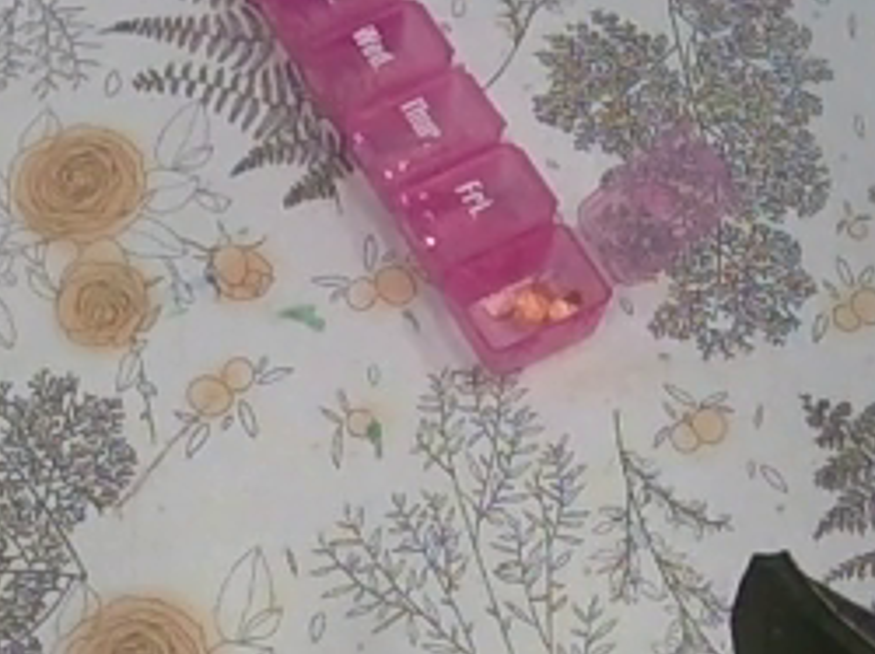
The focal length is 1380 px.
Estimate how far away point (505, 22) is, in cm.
42.3
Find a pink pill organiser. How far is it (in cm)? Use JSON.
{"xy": [467, 197], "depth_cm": 37.2}
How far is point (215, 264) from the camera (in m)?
0.392
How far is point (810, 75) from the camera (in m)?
0.413
